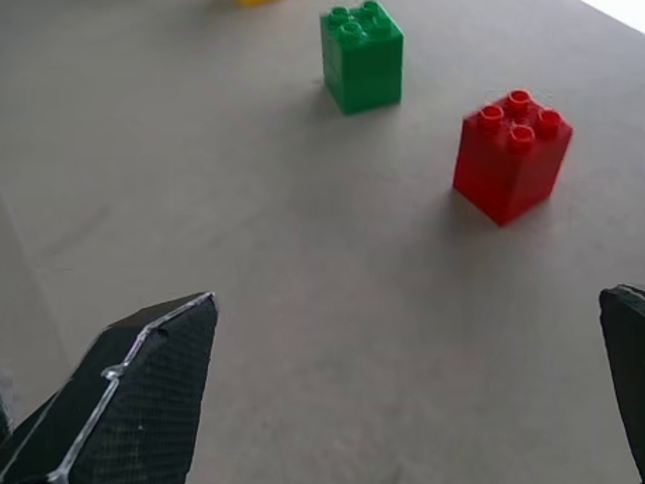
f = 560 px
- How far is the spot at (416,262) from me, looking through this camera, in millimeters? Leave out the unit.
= 211
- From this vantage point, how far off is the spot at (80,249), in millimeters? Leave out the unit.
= 228
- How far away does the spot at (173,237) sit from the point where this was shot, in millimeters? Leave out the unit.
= 229
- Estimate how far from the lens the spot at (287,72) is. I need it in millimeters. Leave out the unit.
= 296
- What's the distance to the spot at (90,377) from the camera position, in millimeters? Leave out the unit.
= 71
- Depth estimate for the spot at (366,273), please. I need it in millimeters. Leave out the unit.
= 209
